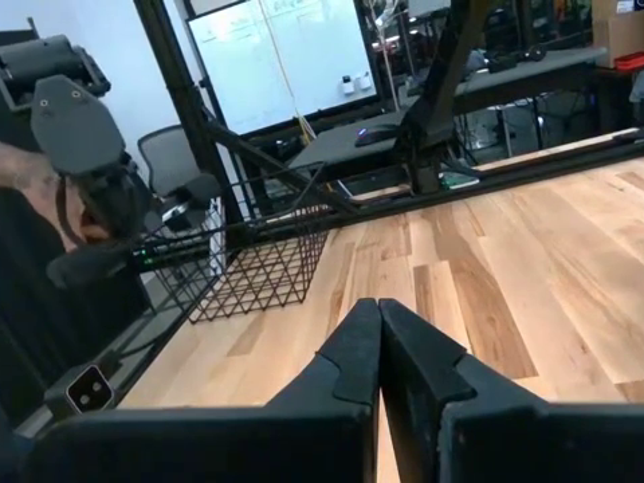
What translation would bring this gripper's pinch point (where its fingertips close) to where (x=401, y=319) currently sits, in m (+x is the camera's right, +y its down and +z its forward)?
(0.001, -0.003, -0.019)

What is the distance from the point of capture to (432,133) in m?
0.680

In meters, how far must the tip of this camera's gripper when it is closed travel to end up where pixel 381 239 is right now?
0.566

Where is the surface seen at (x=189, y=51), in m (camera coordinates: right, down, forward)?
(-1.012, -1.460, 3.378)

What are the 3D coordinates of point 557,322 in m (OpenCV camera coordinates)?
(0.205, 0.071, 0.366)

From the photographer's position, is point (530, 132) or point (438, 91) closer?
point (438, 91)

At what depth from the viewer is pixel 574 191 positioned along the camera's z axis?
2.014 ft

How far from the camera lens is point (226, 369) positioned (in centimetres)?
45.7

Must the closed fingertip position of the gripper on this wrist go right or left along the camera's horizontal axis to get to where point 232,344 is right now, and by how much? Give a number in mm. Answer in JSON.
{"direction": "left", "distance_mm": 118}

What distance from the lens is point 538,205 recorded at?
0.608 meters

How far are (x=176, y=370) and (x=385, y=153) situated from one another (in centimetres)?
75.0

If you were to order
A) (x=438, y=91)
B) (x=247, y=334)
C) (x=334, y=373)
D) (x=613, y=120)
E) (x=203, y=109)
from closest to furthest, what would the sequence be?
1. (x=334, y=373)
2. (x=247, y=334)
3. (x=438, y=91)
4. (x=203, y=109)
5. (x=613, y=120)

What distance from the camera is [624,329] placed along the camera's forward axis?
332mm

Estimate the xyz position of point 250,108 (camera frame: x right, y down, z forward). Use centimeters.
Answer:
(-56.5, -106.1, 348.1)

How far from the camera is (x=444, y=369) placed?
0.222ft

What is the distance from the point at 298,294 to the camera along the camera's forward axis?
57.1 cm

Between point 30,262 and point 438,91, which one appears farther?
point 30,262

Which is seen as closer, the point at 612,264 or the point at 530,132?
the point at 612,264

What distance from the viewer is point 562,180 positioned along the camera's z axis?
0.668 metres

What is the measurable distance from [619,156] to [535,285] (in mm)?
405

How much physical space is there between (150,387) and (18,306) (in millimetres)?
2168

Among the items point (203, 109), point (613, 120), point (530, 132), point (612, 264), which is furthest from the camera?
point (530, 132)

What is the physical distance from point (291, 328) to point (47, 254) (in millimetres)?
2388

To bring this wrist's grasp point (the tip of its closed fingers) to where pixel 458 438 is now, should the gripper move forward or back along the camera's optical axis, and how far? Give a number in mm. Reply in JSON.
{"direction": "back", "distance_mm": 57}

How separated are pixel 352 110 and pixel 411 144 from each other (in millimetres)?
2806

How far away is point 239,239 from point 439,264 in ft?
1.382

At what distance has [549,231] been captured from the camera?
524 millimetres
